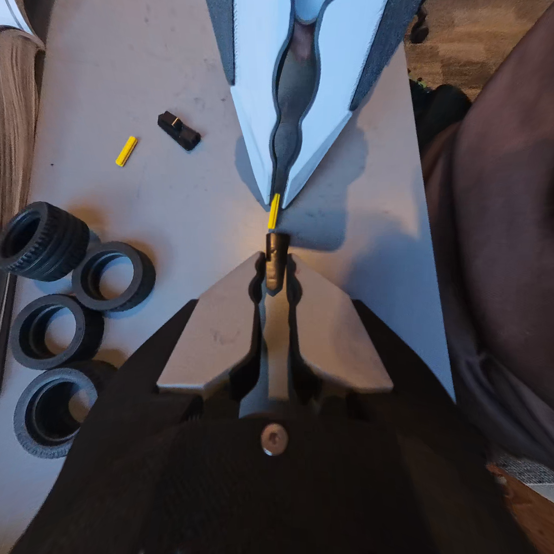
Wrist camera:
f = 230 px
The z-distance from the camera to the tabletop seen at (x=179, y=194) is 16.4 centimetres.
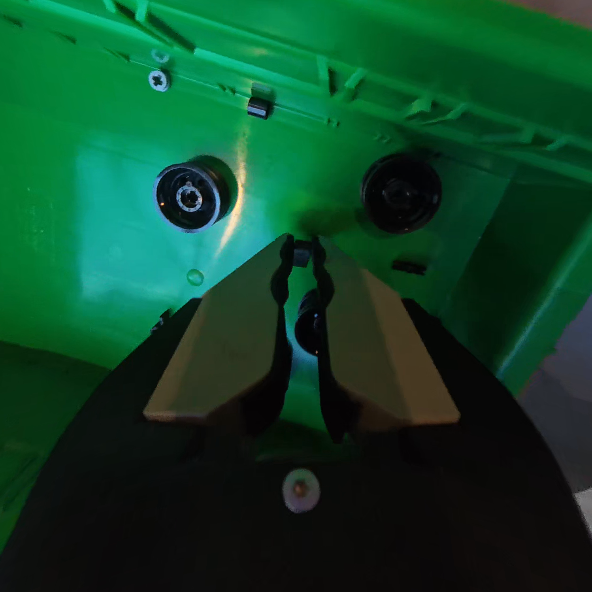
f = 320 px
The z-distance from the camera to the single silver screw seen at (x=300, y=490) is 5.6 centimetres.
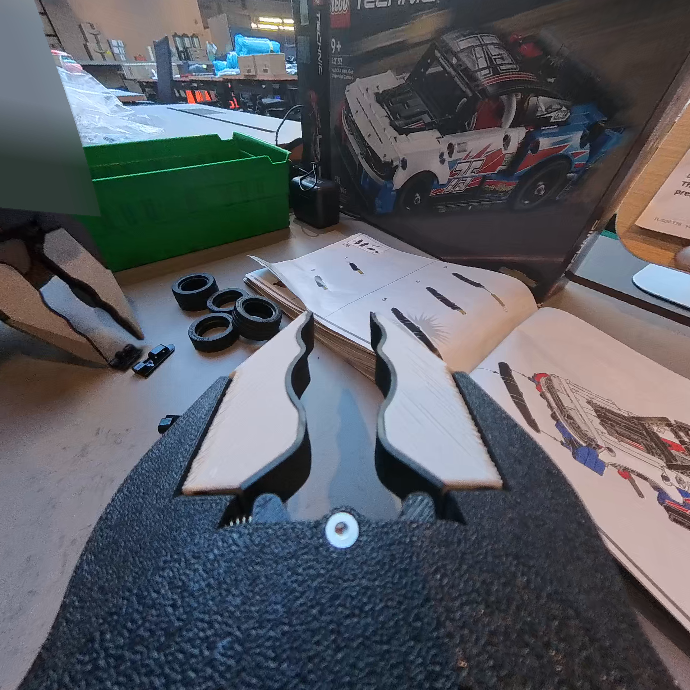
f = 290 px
The z-distance from the camera to the open manual seen at (x=392, y=287) is 30.2 centimetres.
